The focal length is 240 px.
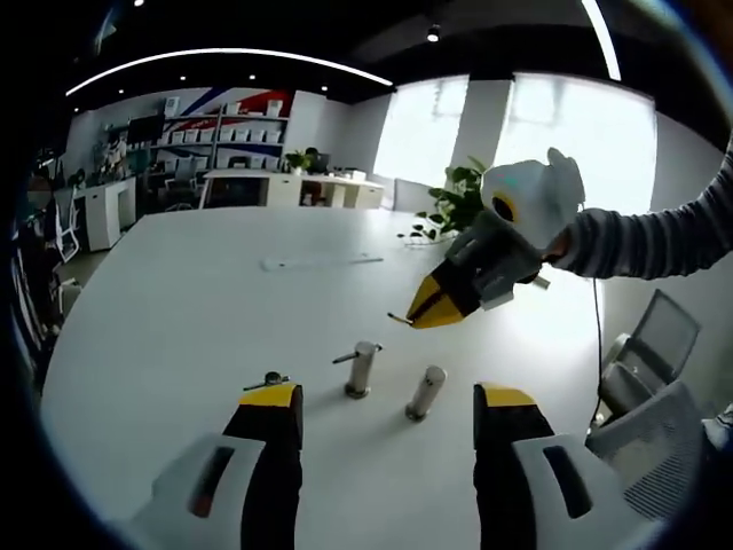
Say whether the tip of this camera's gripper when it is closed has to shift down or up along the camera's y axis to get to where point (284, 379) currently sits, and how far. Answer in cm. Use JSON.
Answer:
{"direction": "down", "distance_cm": 2.0}

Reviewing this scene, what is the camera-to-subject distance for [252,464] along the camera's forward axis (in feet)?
0.161

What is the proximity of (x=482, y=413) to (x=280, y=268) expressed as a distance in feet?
1.482

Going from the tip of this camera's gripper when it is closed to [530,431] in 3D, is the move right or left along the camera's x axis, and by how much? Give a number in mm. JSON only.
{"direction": "right", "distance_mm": 50}

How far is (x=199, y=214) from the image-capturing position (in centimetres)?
67.7

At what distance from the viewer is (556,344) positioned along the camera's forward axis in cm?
40.7

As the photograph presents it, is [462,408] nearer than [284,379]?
No

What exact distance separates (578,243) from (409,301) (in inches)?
12.50

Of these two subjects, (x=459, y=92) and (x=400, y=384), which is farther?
(x=459, y=92)

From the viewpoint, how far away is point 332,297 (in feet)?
1.325

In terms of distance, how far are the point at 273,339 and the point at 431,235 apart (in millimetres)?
587

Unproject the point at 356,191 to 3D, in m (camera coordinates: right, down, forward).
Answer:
(-0.345, -1.216, 3.194)

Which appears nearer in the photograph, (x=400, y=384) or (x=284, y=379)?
(x=284, y=379)

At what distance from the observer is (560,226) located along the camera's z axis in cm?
14.5

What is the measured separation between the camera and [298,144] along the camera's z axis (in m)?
4.405

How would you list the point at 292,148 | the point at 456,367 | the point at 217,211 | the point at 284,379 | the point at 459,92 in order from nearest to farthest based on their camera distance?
the point at 284,379
the point at 456,367
the point at 217,211
the point at 459,92
the point at 292,148

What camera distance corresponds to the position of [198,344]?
0.753 ft

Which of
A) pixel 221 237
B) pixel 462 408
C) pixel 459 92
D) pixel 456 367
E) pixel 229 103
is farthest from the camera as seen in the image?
pixel 229 103

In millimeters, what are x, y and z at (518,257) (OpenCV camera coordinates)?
(119, -20, 187)

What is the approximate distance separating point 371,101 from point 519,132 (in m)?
3.511

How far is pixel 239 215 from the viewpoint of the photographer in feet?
2.399

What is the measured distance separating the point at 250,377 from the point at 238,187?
4.709m

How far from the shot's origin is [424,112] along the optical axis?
316.6 cm

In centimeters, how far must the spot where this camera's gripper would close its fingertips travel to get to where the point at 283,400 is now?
5.3

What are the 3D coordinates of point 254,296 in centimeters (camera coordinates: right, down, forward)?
(-20.4, 2.6, 35.2)

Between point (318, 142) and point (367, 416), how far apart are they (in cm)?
562.0

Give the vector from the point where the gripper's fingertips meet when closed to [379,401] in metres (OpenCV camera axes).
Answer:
(-0.006, 0.071, 0.120)
